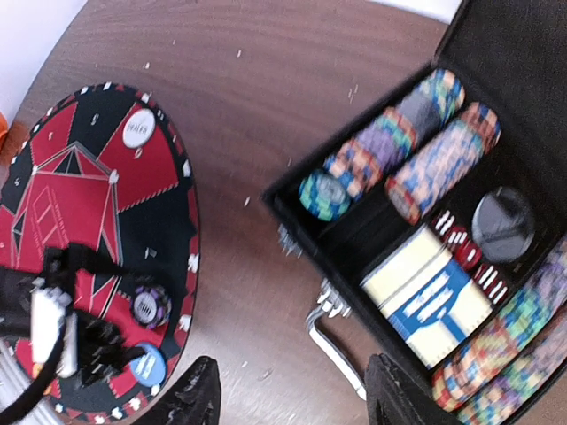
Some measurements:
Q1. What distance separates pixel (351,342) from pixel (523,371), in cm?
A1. It comes to 15.0 cm.

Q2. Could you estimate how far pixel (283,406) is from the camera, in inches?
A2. About 9.2 in from the camera.

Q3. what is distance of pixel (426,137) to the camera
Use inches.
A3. I'd estimate 8.7 in.

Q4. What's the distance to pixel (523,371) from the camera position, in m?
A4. It's 0.161 m away.

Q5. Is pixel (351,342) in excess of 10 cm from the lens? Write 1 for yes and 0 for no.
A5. 1

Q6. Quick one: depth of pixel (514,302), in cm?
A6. Roughly 18.3 cm.

